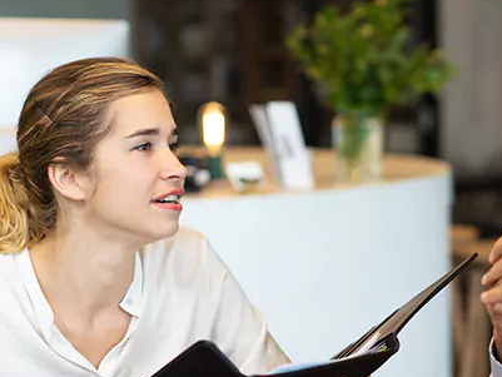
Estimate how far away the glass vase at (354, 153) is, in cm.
415.6
